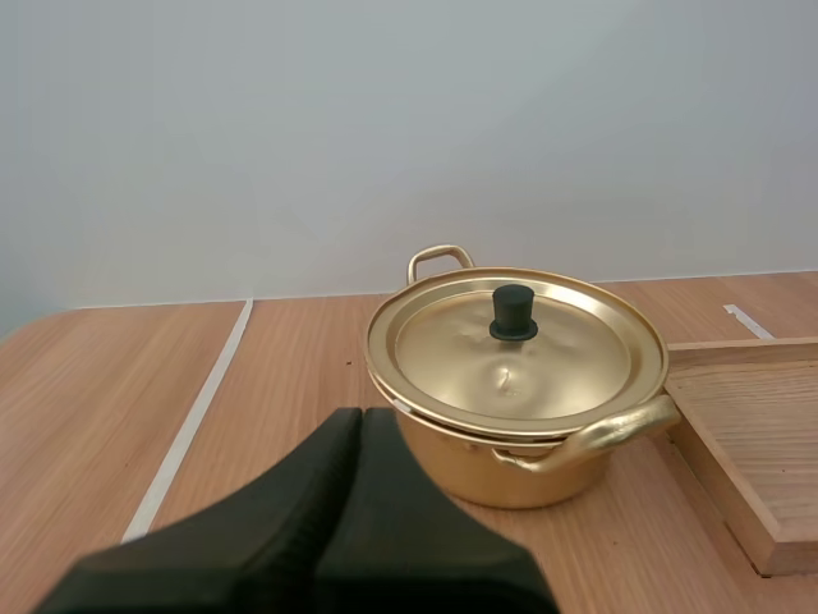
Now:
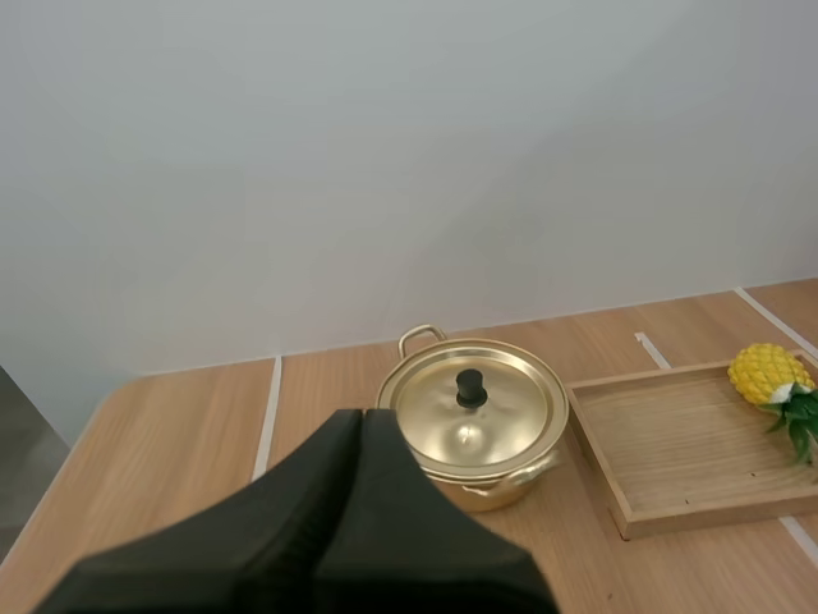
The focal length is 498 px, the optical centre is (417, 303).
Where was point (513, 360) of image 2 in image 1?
[574, 296]
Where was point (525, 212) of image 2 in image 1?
[591, 125]
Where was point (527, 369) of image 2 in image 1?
[596, 308]
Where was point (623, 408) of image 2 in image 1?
[725, 385]
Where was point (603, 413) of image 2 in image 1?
[697, 389]
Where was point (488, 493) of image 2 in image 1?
[537, 466]
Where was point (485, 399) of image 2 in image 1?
[534, 332]
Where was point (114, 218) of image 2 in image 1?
[45, 71]
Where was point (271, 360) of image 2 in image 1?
[240, 302]
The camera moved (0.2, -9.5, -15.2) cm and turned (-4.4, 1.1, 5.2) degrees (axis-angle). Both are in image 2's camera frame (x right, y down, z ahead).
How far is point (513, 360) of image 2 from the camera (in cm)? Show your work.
Match in image 1: (574, 296)
Lens distortion: small
Without the rotation = (574, 296) rotated by (4.4, -1.1, -5.2) degrees = (561, 244)
Parallax in y = 244 - 360 = -116 px
Pixels from centre = 244 - 303 = -59 px
Depth = (focal length * move down - pixels from centre * move ahead) / parallax = (498 * (-9.5) - (-59) * (-15.2)) / (-116) = (-4731 - 896.8) / (-116) = -5627.8 / (-116) = 48.5 cm
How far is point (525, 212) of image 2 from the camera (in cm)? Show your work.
Match in image 1: (591, 125)
Lens distortion: small
Without the rotation = (591, 125) rotated by (4.4, -1.1, -5.2) degrees = (567, 67)
Parallax in y = 67 - 212 = -145 px
Pixels from centre = 67 - 303 = -236 px
Depth = (focal length * move down - pixels from centre * move ahead) / parallax = (498 * (-9.5) - (-236) * (-15.2)) / (-145) = (-4731 - 3587.2) / (-145) = -8318.2 / (-145) = 57.4 cm
